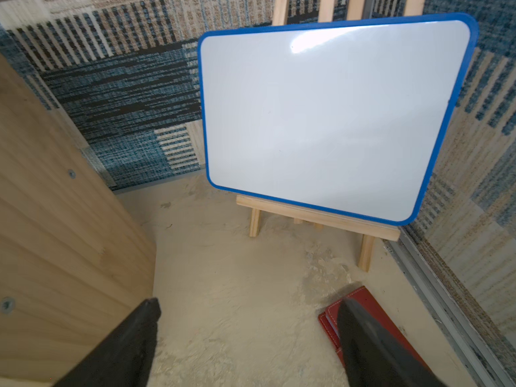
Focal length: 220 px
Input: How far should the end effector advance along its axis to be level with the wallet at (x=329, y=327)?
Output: 12.0cm
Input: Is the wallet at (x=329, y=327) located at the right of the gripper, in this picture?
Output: yes
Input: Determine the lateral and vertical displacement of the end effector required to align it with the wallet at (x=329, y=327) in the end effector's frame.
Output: right: 10.3cm; down: 19.4cm
